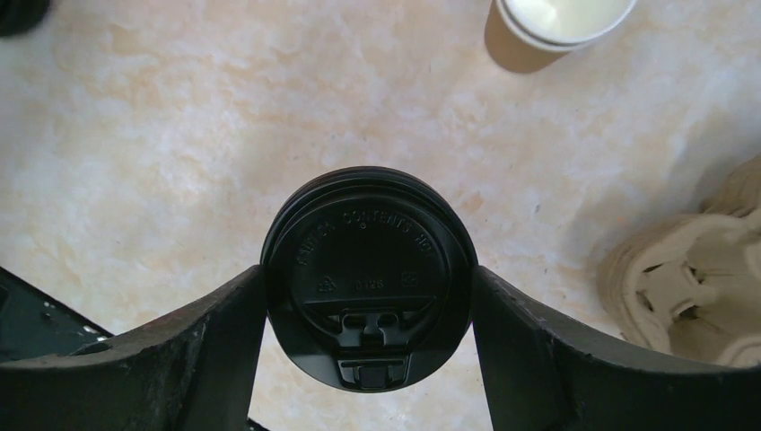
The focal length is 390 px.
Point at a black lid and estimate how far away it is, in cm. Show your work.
Location: (369, 260)
Endpoints: (369, 167), (369, 391)
Span in the image = 391 − 167 = 224 px
Actual span ≈ 8.8 cm
Distance = focal length × actual span / span in the image = 390 × 8.8 / 224 = 15.3 cm
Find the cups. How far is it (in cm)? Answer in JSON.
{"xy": [564, 20], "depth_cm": 24.1}
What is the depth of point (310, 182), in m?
0.14
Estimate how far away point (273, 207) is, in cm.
35.4
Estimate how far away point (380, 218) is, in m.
0.14
